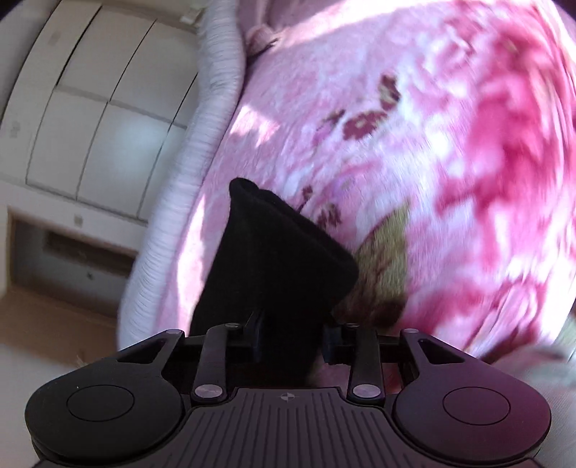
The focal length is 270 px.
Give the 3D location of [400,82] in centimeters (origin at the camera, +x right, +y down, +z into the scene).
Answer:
(8.4, -12.5, 16.1)

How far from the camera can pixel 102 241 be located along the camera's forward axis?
1616mm

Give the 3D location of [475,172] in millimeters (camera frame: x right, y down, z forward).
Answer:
(88, -36, 101)

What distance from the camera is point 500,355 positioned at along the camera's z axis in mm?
73

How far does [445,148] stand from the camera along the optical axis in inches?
4.66

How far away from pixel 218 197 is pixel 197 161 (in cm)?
25.3

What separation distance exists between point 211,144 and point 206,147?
0.016 m

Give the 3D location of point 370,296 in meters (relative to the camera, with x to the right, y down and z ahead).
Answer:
(0.044, 0.026, 0.140)

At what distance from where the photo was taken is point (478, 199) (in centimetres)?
9.7

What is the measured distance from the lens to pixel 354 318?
14.3 centimetres

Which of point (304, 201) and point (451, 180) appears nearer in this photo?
point (451, 180)

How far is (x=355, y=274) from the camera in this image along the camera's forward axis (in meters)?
0.145

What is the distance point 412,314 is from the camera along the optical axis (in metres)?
0.115

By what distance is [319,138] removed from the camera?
25.7cm

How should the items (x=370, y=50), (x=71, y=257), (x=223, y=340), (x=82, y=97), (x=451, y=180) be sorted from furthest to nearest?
(x=71, y=257), (x=82, y=97), (x=370, y=50), (x=451, y=180), (x=223, y=340)

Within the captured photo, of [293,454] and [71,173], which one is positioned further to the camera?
[71,173]

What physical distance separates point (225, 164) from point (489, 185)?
607mm

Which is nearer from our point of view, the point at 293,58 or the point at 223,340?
the point at 223,340

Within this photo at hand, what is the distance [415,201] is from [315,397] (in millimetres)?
114

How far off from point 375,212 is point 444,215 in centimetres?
4.6

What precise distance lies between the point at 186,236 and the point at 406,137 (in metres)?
0.781

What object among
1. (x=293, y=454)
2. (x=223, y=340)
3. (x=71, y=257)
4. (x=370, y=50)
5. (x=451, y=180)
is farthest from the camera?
(x=71, y=257)

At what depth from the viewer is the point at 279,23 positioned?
0.563 metres
